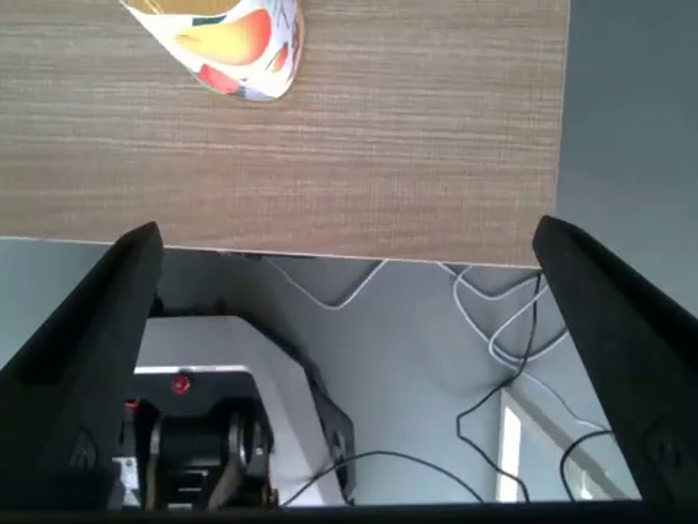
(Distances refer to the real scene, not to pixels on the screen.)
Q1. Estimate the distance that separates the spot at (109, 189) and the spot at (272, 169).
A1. 106 millimeters

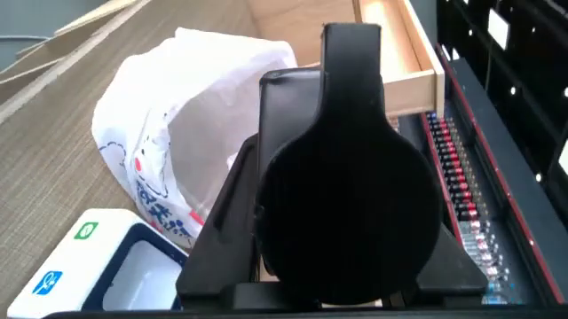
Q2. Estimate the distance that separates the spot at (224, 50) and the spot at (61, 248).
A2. 251 millimeters

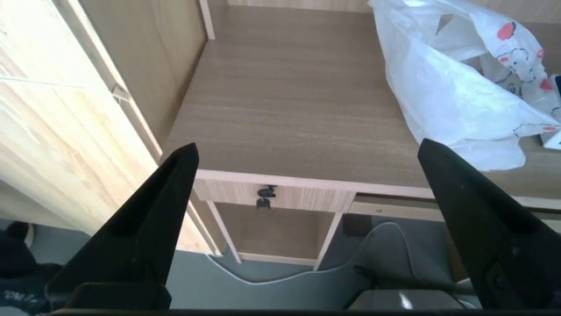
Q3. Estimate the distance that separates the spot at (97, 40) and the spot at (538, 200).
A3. 635 millimeters

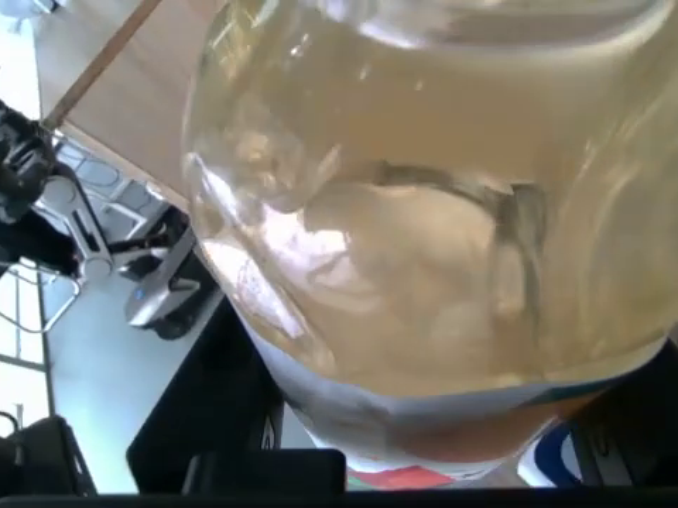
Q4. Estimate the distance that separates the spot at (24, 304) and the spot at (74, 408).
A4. 1048 millimeters

